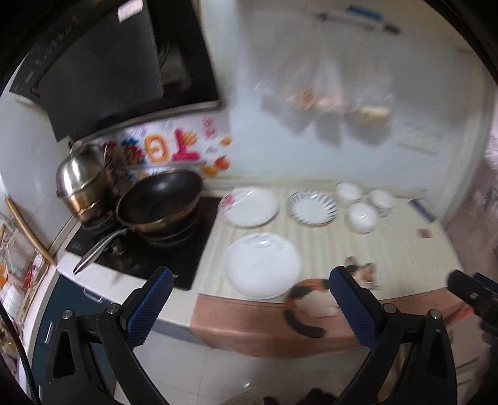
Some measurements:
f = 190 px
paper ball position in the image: can't see any paper ball
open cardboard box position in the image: not in frame
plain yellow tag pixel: not visible
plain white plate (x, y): column 262, row 265
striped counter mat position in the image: column 358, row 249
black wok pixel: column 160, row 201
